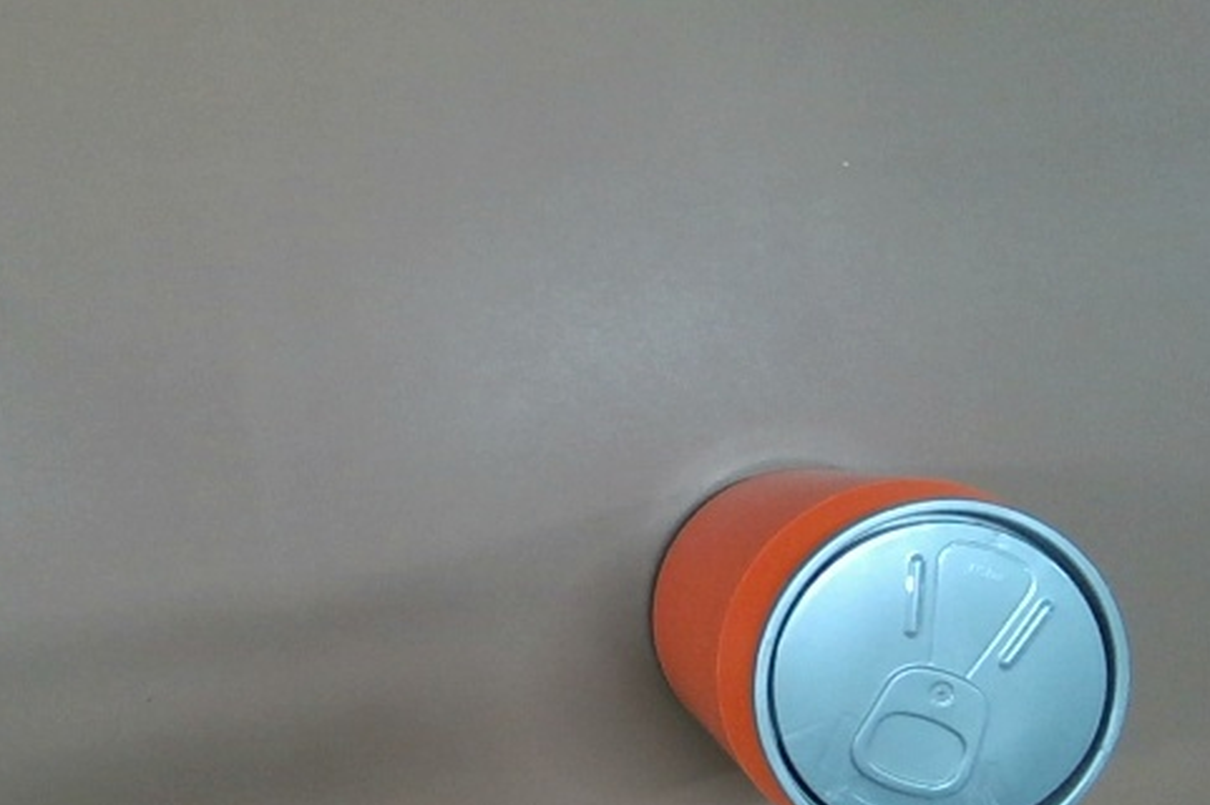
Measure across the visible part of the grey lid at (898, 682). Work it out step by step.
Actual size: about 16.6 cm
Endpoints: (758, 682), (1125, 682)
Apparent size = 1125 - 758 = 367 px
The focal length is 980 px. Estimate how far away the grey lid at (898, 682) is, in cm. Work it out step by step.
Distance from the camera = focal length * actual size / apparent size = 980 * 16.6 / 367 = 44.3 cm
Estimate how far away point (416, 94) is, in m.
0.59
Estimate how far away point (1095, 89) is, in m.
0.58
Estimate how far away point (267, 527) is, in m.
0.63
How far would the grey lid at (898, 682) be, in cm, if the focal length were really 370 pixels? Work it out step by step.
Distance from the camera = focal length * actual size / apparent size = 370 * 16.6 / 367 = 16.7 cm
